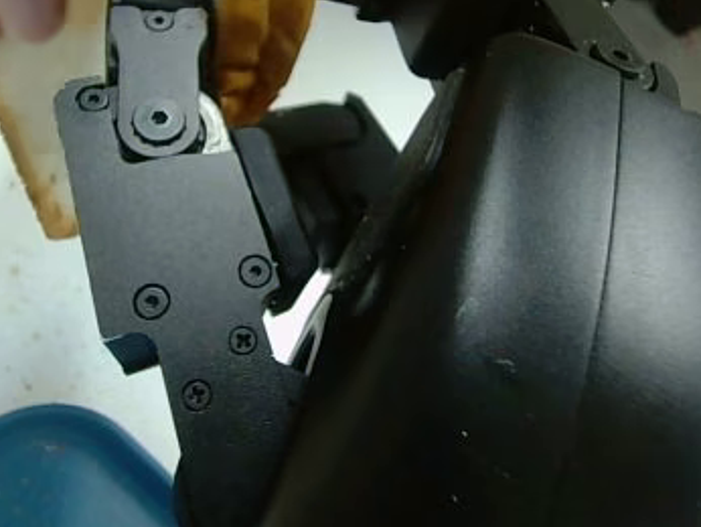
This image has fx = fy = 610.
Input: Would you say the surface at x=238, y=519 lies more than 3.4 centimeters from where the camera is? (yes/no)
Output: Yes
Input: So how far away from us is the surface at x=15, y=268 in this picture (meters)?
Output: Estimated at 0.220 meters.
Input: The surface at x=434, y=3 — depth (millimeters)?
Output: 93 millimeters.
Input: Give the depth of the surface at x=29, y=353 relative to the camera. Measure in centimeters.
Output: I'd estimate 21.3 centimeters.
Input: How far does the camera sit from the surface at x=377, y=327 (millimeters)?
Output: Close to 62 millimeters.
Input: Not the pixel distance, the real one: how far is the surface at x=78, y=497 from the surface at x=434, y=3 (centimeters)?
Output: I get 19.1 centimeters.
